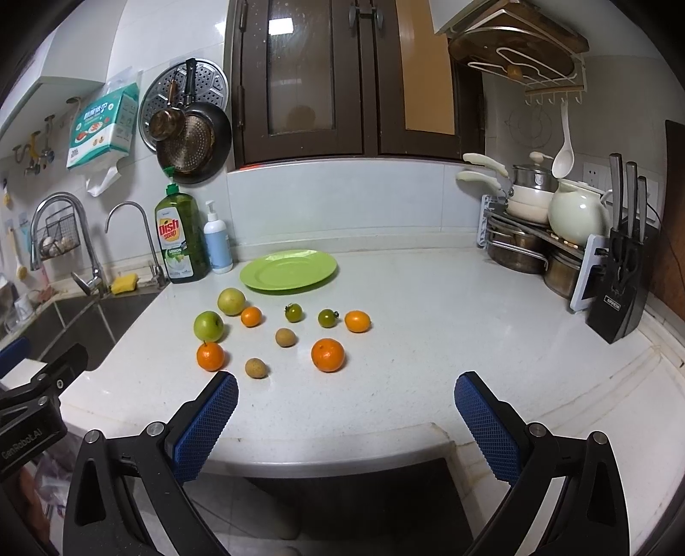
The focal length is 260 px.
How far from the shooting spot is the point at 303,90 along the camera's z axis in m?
0.570

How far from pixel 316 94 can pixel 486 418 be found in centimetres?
79.9

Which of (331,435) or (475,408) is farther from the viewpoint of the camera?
(331,435)

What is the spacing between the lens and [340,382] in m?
0.308

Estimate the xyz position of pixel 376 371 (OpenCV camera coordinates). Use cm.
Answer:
(3.8, 9.7, 32.4)

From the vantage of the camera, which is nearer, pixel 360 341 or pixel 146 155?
pixel 360 341

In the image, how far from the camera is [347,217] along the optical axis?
0.686m

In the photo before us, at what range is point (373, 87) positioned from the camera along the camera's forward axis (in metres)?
0.570

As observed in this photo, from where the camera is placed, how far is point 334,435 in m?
0.240

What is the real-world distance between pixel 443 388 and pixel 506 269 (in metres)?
0.469

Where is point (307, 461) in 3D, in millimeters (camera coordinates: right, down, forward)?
(-37, 159, 213)

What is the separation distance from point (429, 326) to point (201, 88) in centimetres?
78.2

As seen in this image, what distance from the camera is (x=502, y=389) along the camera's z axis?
273 mm

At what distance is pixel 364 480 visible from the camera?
0.690 feet

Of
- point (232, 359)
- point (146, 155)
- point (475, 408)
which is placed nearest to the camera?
point (475, 408)

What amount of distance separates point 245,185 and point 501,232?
0.673 m

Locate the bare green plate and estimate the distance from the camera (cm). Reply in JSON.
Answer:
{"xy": [288, 270], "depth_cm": 60.6}

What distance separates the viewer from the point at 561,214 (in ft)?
1.274
